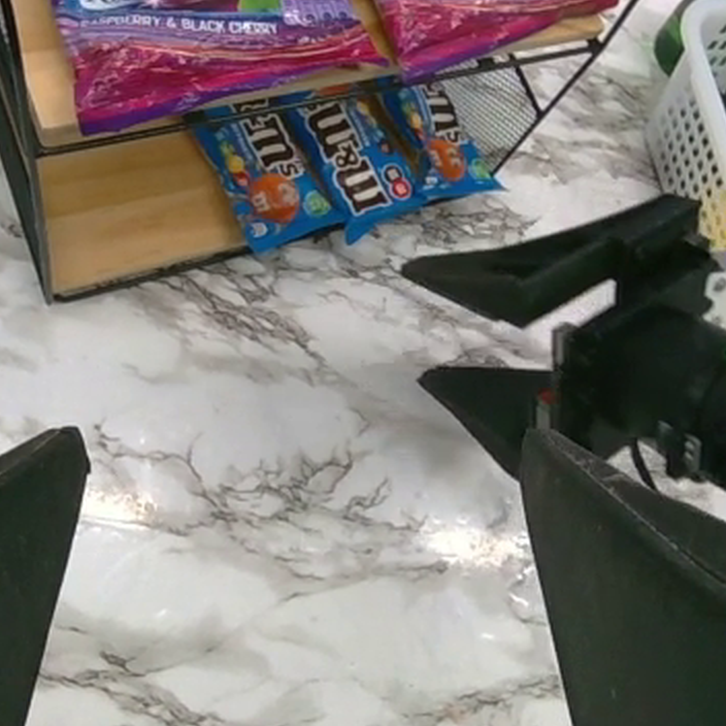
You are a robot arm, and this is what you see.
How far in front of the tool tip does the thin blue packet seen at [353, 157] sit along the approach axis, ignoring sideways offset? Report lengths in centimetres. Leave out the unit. 33.5
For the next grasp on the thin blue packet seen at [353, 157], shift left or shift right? right
